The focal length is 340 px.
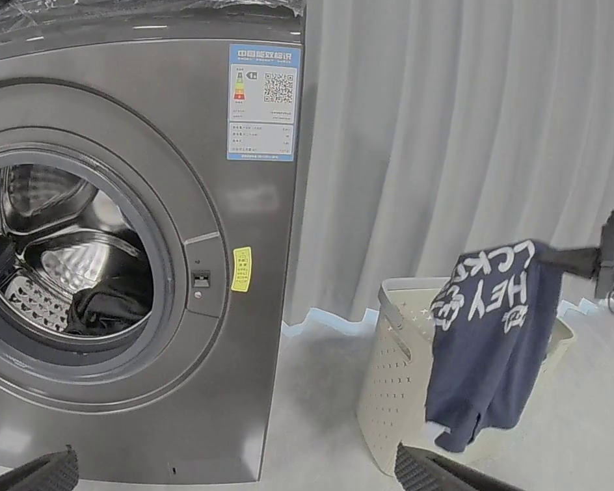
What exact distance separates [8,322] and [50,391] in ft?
0.419

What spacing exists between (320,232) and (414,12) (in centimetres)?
67.3

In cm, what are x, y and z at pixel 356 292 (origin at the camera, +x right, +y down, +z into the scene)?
(16.1, 14.9, 110.0)

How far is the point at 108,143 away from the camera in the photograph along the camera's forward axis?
293mm

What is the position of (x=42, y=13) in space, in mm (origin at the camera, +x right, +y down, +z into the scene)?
(-224, -224, 215)

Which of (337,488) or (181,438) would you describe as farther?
(337,488)

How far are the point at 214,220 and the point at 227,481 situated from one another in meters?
0.510

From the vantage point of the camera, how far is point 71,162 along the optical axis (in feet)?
0.925

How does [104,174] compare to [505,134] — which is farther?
[505,134]

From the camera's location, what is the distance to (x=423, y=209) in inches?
41.20

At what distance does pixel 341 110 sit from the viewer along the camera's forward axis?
932 mm

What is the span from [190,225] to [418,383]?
436mm

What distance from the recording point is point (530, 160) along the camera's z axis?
1.083 m

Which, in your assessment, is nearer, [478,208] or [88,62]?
[88,62]

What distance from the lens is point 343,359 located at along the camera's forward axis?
3.205 feet

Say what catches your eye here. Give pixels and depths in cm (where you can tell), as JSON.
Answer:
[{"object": "cream laundry basket", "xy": [397, 358], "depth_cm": 59.0}, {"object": "grey washing machine", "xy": [128, 216]}, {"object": "navy T-shirt", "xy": [494, 338]}, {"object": "drum", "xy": [55, 261], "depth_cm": 59.0}]

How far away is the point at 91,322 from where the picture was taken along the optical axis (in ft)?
1.586

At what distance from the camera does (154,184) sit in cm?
32.0
